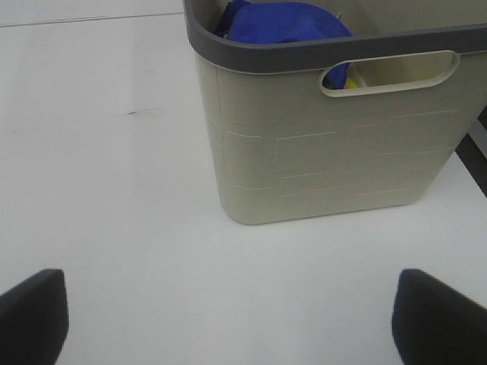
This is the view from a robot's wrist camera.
The beige basket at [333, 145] — depth, in cm?
Answer: 34.8 cm
How far does the hand have to reach forward to get level with the blue cloth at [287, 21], in cm?
Answer: 42.9 cm
In the wrist view, how should the gripper be shifted to sit in line with the blue cloth, in cm?
Answer: 7.4 cm to the right; 7.7 cm up
Which way to the beige basket from the tool tip, left or right?
Answer: Right
